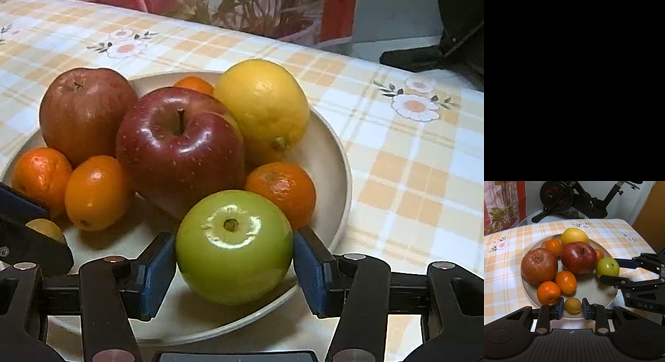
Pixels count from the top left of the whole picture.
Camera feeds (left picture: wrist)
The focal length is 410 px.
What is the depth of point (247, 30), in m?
0.87
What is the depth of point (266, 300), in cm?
16.2
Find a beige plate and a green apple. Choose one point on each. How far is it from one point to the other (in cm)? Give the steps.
Beige plate: at (330, 145), depth: about 22.2 cm
Green apple: at (235, 246), depth: about 13.0 cm
Gap in the image plane: about 6.2 cm
Depth gap = 22.2 - 13.0 = 9.2 cm
Straight-line distance = sqrt(gap in the image plane^2 + depth gap^2) = sqrt(6.2^2 + 9.2^2) = 11.1 cm
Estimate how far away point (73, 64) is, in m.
0.36
